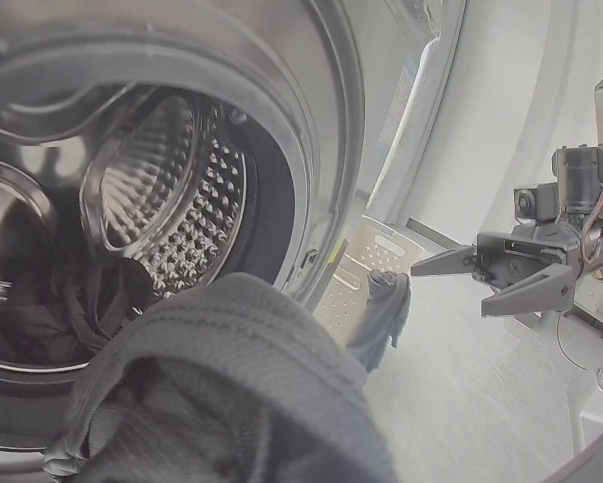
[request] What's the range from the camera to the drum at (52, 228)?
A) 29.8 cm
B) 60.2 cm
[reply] A)
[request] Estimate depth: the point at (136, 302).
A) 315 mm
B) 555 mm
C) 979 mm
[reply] A)
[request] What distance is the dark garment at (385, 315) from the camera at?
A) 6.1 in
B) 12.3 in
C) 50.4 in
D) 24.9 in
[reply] D)
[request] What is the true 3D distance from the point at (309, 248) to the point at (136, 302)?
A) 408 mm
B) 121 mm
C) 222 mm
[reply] C)
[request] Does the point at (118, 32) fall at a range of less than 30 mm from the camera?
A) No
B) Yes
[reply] A)
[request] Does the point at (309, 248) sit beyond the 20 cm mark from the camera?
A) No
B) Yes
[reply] B)
